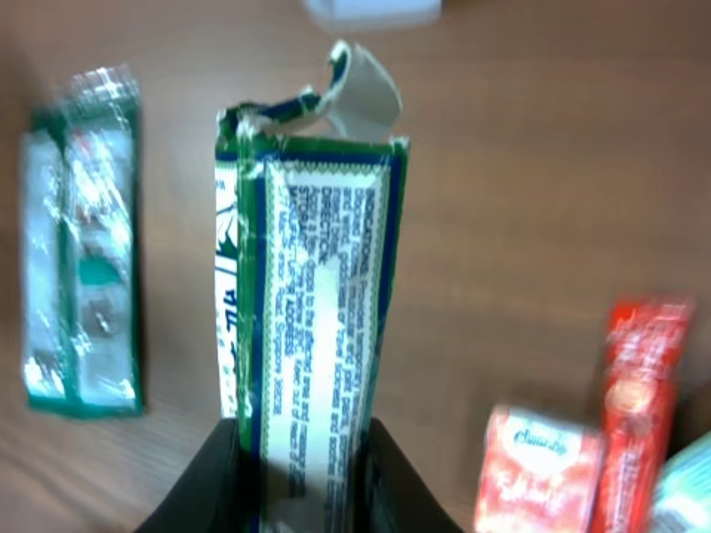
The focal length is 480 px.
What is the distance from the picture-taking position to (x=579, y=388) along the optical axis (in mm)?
292

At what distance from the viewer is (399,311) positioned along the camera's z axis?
325mm

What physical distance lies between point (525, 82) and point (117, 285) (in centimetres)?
34.3

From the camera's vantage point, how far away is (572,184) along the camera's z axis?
0.291 metres

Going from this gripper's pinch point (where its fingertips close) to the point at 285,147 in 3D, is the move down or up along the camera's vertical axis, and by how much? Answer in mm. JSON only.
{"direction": "up", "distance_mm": 51}

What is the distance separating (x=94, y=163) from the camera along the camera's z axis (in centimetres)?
39.5

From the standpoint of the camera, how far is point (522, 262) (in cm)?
30.1

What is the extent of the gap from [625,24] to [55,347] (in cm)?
48.9

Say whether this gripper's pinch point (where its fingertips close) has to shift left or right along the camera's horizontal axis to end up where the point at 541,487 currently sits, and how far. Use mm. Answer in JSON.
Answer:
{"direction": "right", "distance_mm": 112}

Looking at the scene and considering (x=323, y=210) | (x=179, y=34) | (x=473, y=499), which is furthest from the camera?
(x=179, y=34)

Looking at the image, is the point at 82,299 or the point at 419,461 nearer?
the point at 419,461

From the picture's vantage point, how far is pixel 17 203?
44.7 centimetres

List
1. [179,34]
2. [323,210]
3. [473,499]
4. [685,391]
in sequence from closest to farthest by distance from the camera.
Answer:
[323,210] → [685,391] → [473,499] → [179,34]

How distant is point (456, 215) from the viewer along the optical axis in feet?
1.023

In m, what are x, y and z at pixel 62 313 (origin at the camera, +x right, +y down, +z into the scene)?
(-0.263, 0.042, 0.405)

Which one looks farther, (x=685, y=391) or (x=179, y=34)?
(x=179, y=34)

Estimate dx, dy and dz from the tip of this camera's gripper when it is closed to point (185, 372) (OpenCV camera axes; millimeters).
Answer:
(-129, 53, 289)

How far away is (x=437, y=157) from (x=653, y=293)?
143mm

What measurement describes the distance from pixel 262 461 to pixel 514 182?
26.3cm

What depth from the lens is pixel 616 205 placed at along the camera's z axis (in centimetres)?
28.4

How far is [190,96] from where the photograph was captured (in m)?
0.376

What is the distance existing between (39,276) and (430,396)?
0.360 m

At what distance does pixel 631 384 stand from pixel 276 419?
0.251 m

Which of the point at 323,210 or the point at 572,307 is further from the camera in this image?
the point at 572,307

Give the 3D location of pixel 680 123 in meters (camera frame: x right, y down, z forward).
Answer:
(0.172, -0.076, 0.274)

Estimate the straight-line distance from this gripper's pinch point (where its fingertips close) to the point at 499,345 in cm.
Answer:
23.3

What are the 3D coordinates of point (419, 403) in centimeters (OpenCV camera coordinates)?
(4.1, 9.0, 32.2)
